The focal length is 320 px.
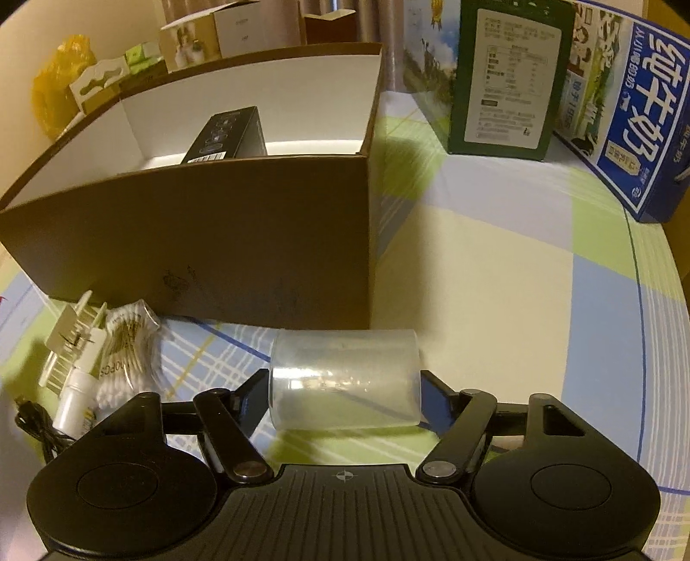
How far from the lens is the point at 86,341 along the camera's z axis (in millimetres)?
176

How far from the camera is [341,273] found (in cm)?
14.9

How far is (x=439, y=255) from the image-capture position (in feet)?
0.753

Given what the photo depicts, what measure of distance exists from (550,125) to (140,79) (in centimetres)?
122.7

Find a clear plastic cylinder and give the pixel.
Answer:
(345, 380)

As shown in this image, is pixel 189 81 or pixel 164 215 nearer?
pixel 164 215

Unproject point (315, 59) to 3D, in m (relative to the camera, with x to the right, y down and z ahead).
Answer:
(-0.030, -0.240, 0.258)

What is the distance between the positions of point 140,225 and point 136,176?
32 mm

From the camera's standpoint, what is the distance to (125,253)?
15.5 centimetres

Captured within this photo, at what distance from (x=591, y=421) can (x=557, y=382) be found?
36 millimetres

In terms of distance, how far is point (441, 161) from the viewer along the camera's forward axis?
307 mm

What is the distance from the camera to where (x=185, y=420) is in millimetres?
83

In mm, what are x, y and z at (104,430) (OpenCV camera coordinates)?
(-61, 34, 60)

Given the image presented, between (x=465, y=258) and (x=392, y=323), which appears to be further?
(x=465, y=258)

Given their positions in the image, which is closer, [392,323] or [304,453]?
[304,453]

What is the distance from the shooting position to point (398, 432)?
0.160 metres

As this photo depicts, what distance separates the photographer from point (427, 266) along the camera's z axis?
0.734 ft

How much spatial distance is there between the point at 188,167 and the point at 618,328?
0.937 feet
